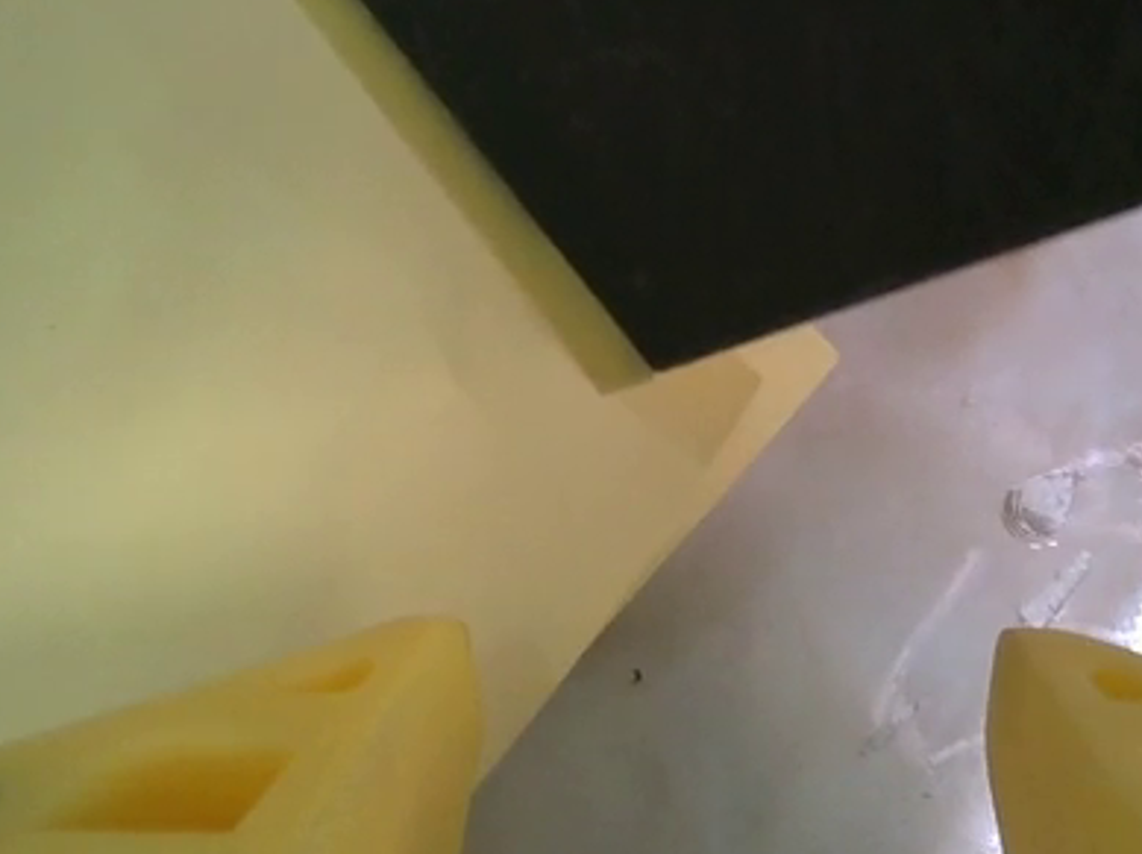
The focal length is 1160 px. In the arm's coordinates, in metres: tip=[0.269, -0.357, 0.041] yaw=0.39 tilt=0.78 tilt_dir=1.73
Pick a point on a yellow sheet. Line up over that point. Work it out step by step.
Yellow sheet: at (195, 385)
Going straight down, the gripper lands at: (679, 663)
Error right in the picture ~ -0.050 m
Error up in the picture ~ 0.027 m
Picture right, in the arm's axes = (cos(yaw), sin(yaw)) = (cos(0.39), sin(0.39)) = (0.925, 0.380)
Picture up, in the arm's axes = (-sin(yaw), cos(yaw)) = (-0.380, 0.925)
Move = error right * picture right + error up * picture up = -0.050 * (0.925, 0.380) + 0.027 * (-0.380, 0.925) = (-0.057, 0.006) m
New position = tip + move = (0.269, -0.357) + (-0.057, 0.006) = (0.212, -0.351) m
Distance to move = sqrt((-0.057)**2 + 0.006**2) = 0.057 m
Already lined up (within 0.02 m)? 0.057 >= 0.02, so no
